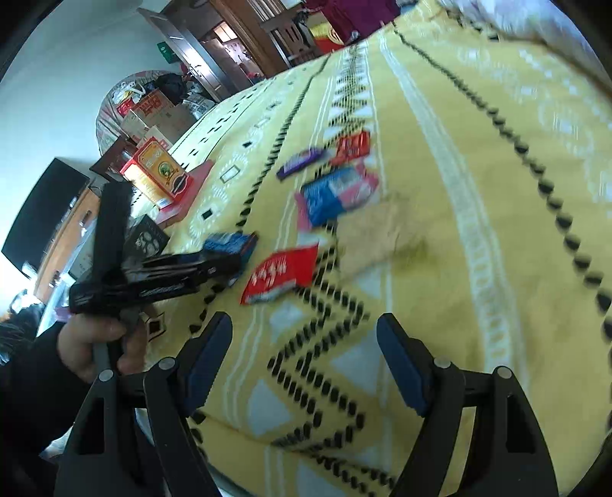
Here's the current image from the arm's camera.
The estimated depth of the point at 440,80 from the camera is 261 millimetres.
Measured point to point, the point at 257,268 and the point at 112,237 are 130 millimetres apart.
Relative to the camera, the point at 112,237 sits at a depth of 137 millimetres.
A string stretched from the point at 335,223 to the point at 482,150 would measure 168 millimetres.
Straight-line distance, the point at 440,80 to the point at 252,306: 437 millimetres.
